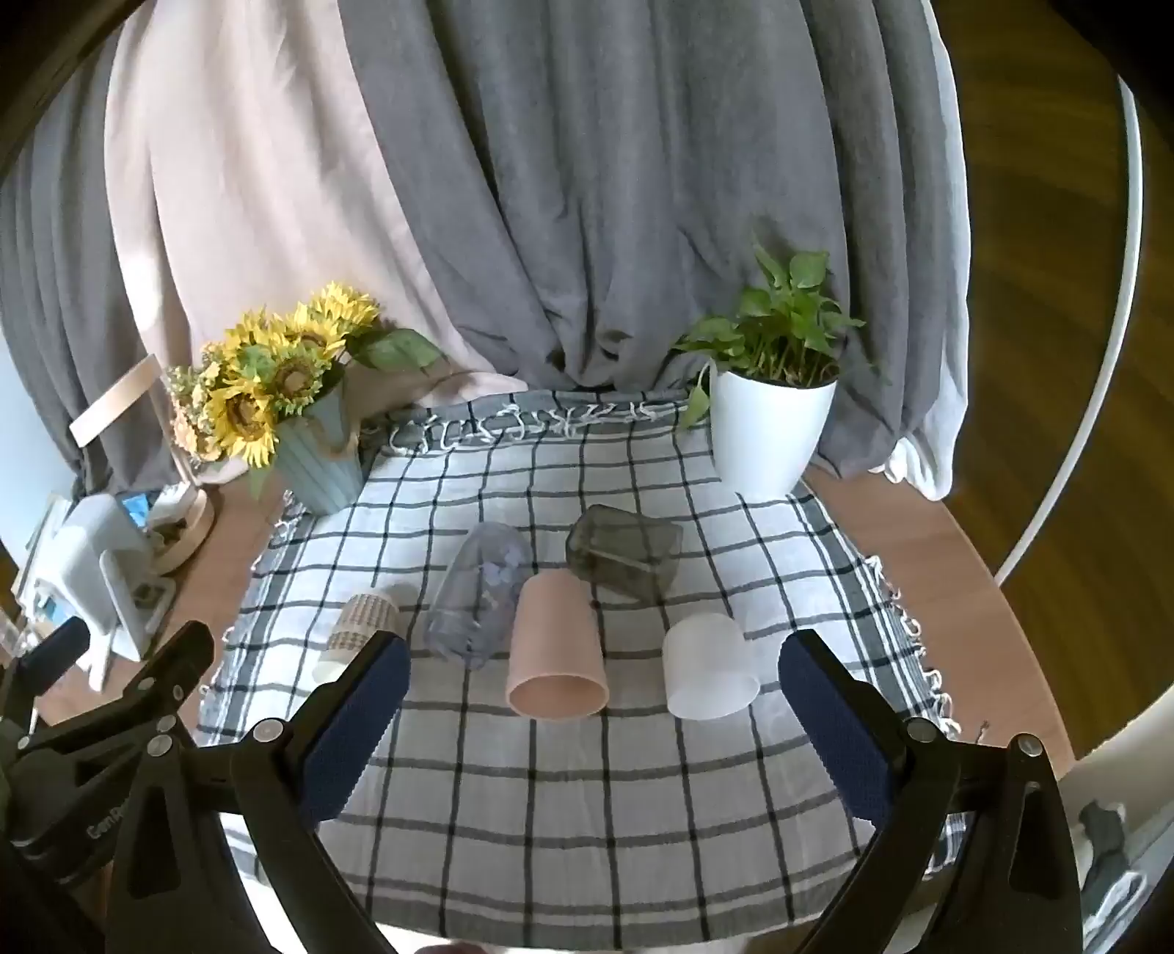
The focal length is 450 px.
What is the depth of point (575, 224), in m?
0.462
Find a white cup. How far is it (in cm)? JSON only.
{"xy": [711, 680], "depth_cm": 28.5}
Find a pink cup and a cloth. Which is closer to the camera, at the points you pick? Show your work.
Pink cup: pixel (556, 657), depth ≈ 29.6 cm
Cloth: pixel (629, 826), depth ≈ 25.9 cm
Depths: 25.9 < 29.6
Answer: cloth
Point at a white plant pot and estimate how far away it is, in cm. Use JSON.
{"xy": [768, 428], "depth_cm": 43.0}
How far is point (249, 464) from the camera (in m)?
0.381
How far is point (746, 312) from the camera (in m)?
0.346
